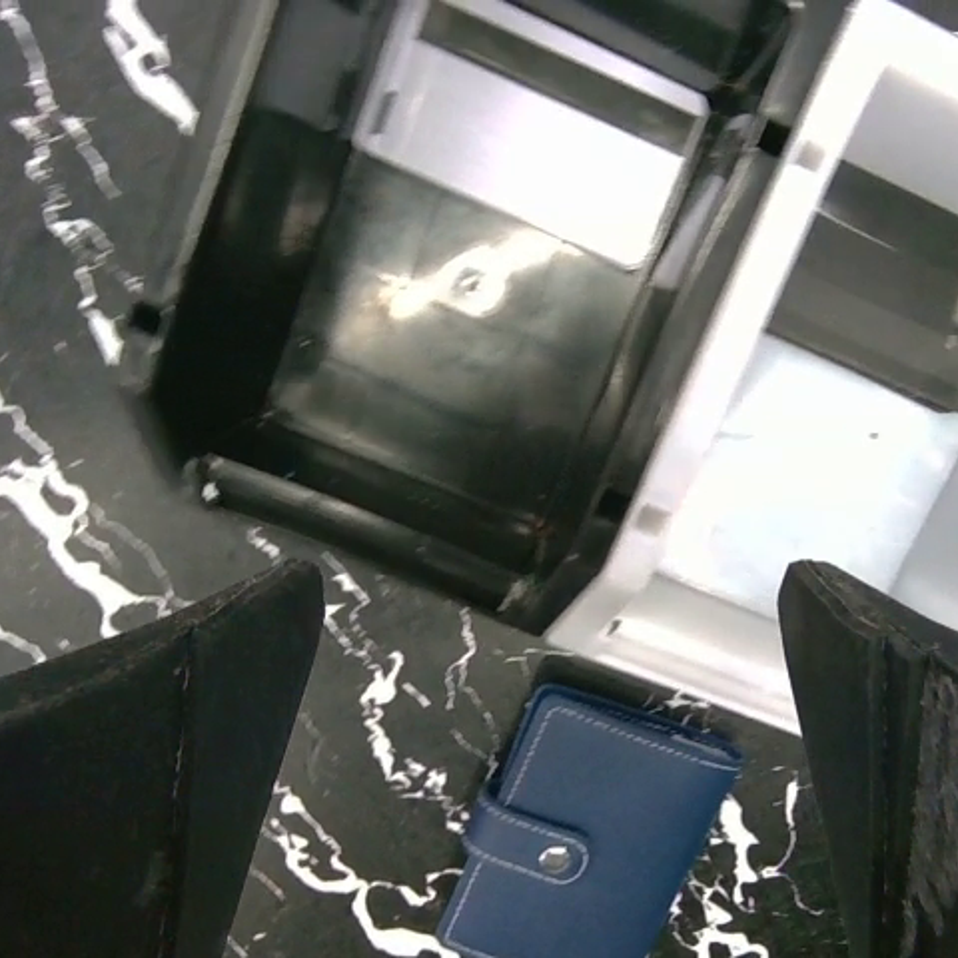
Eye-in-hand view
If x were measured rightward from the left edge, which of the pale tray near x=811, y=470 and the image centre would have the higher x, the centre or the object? The object
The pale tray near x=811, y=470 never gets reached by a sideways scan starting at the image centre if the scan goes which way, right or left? Left
